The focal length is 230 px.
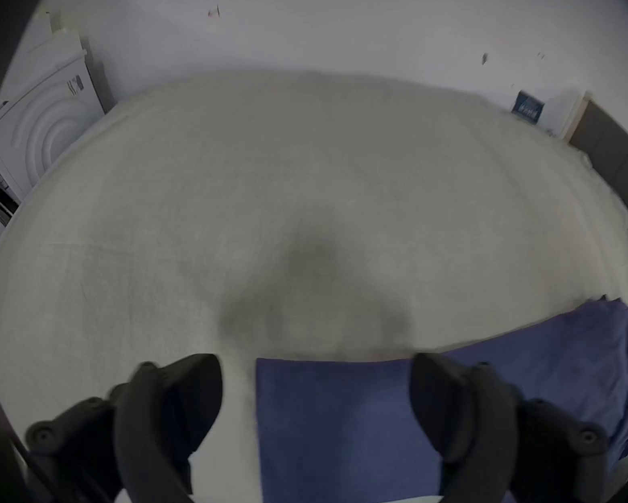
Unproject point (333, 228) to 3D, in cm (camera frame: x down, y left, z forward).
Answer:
(-2.2, -1.9, 21.3)

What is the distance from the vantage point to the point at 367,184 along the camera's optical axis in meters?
0.248

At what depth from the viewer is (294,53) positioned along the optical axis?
1.965ft

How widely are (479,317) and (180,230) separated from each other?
0.993ft

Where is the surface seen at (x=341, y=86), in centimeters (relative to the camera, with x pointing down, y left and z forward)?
(-41.0, -6.8, 46.8)

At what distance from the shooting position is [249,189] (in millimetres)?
242

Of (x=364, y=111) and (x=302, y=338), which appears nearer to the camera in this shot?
(x=302, y=338)

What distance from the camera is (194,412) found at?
0.064 meters

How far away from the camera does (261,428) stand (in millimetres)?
122

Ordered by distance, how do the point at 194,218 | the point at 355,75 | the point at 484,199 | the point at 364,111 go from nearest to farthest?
the point at 194,218
the point at 484,199
the point at 364,111
the point at 355,75

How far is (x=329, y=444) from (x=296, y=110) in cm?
45.6

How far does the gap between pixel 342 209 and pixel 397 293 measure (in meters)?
0.099

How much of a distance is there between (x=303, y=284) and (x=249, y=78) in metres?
0.658

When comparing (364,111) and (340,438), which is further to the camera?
(364,111)

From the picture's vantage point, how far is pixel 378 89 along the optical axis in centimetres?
47.2

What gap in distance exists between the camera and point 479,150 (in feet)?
1.063

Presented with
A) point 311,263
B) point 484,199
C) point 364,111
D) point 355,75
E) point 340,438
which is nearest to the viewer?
point 340,438

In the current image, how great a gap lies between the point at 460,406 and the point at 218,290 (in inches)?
7.09

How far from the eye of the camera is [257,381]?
0.140 meters

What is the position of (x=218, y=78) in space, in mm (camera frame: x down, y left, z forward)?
(-558, 311, 555)

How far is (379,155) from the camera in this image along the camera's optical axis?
0.927 ft

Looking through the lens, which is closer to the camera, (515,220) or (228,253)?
(228,253)

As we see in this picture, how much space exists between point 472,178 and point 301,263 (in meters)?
0.279
